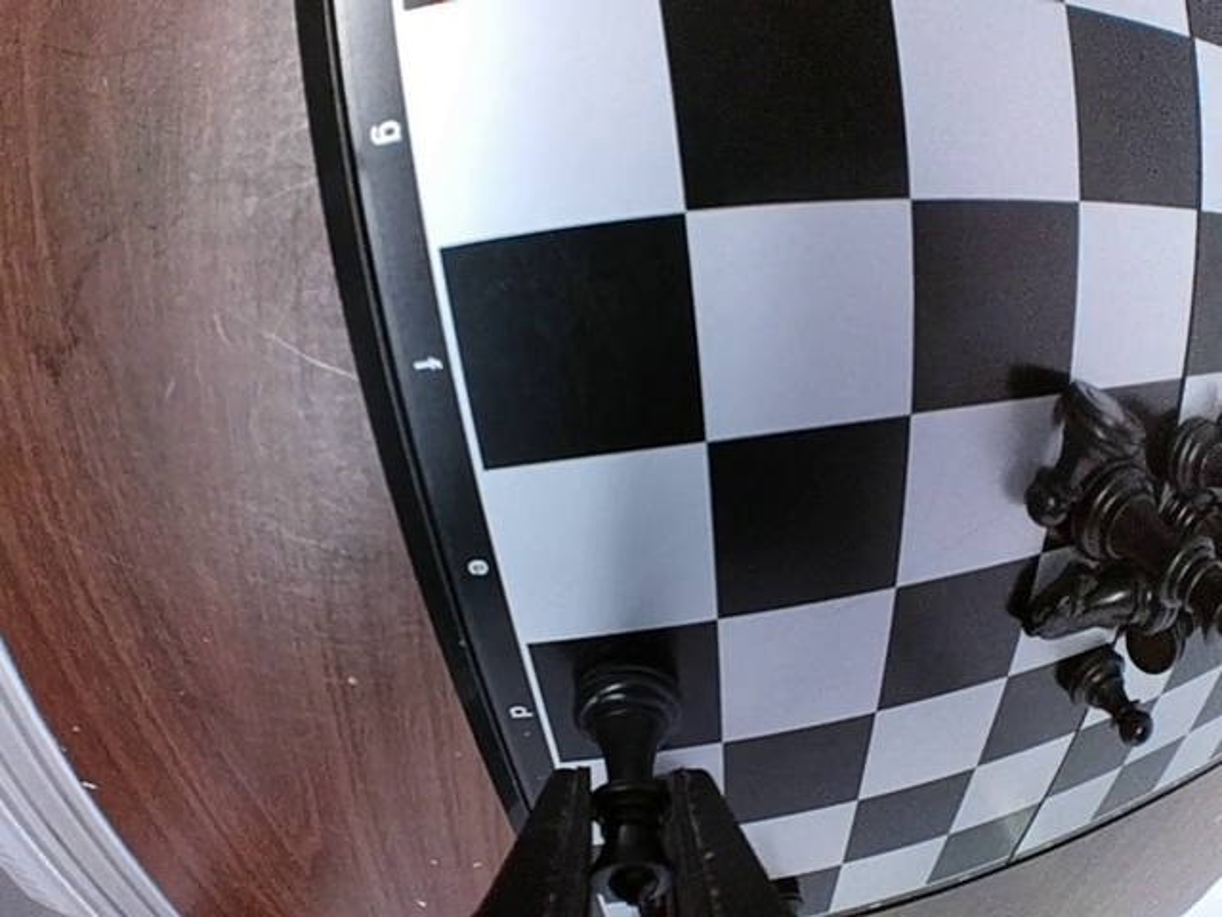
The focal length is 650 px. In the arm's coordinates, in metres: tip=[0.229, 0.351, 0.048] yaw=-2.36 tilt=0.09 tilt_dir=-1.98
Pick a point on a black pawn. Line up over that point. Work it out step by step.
Black pawn: pixel (1093, 677)
Where the gripper would land: (631, 801)
Error right in the image ≈ 0.105 m
Error up in the image ≈ -0.005 m, ignoring height (the point only appears above the landing spot because of the viewpoint)
Image right, in the arm's axes = (cos(yaw), sin(yaw)) = (cos(-2.36), sin(-2.36)) = (-0.710, -0.704)
Image up, in the arm's axes = (-sin(yaw), cos(yaw)) = (0.704, -0.710)
Move = error right × image right + error up × image up = 0.105 × (-0.710, -0.704) + (-0.005) × (0.704, -0.710) = (-0.078, -0.070) m
Goal = tip + move = (0.229, 0.351) + (-0.078, -0.070) = (0.151, 0.281) m
Distance to move = √((-0.078)² + (-0.070)²) = 0.105 m
Already lined up (within 0.02 m)? 0.105 ≥ 0.02, so no
